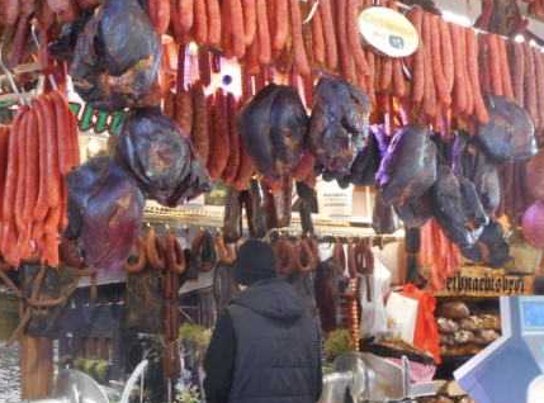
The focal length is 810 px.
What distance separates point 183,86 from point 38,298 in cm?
309

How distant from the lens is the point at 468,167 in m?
3.41

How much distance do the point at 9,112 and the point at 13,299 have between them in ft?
5.53

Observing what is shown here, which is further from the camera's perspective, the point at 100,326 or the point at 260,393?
the point at 100,326

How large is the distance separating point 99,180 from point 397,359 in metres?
4.75

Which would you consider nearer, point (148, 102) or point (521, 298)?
point (148, 102)

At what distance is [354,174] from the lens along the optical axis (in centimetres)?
329

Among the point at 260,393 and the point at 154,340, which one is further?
the point at 154,340

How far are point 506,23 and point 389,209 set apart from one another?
3.84 ft

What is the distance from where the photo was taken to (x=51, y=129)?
8.59 ft

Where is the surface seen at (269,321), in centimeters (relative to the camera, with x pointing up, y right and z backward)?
(-66, -1, -438)

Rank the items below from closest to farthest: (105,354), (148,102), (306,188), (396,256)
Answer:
1. (148,102)
2. (306,188)
3. (105,354)
4. (396,256)

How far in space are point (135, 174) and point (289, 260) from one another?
4.08 meters

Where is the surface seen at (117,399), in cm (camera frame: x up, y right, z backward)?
(-151, -118, -610)

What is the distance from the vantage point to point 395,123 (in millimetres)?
3414

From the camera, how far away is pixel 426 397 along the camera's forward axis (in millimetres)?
6578

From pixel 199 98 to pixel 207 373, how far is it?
75.4 inches

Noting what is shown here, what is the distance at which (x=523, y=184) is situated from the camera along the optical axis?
3688 mm

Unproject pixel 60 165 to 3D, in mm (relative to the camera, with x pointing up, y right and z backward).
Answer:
(113, -670, -2578)

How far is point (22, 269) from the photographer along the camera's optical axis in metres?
5.56

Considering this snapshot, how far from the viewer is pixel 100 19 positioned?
2.26m

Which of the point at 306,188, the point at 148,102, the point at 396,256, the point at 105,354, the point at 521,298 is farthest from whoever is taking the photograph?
the point at 396,256

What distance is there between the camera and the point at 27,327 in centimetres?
569
